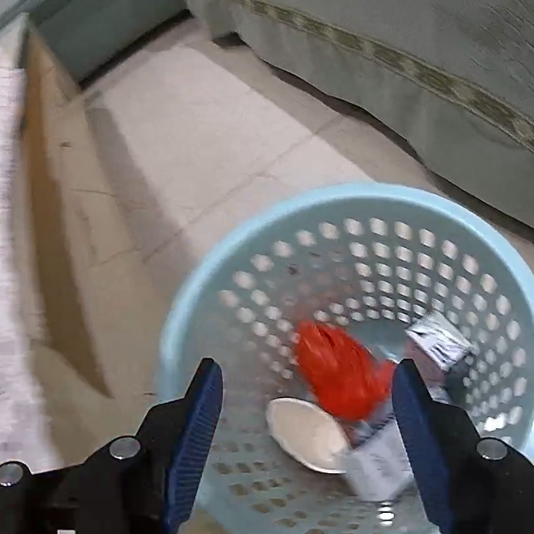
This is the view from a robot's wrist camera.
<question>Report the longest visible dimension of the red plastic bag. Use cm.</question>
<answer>10.8 cm</answer>
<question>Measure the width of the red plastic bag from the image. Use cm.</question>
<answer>7.2 cm</answer>
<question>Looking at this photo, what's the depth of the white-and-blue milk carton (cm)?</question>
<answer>32.2 cm</answer>
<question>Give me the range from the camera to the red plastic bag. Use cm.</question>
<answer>39.5 cm</answer>
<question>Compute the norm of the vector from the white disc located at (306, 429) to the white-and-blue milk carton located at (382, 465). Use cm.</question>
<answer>8.4 cm</answer>
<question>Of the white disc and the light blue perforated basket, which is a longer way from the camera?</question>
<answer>the white disc</answer>
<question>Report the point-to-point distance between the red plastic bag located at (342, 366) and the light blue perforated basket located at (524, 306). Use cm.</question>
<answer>20.2 cm</answer>
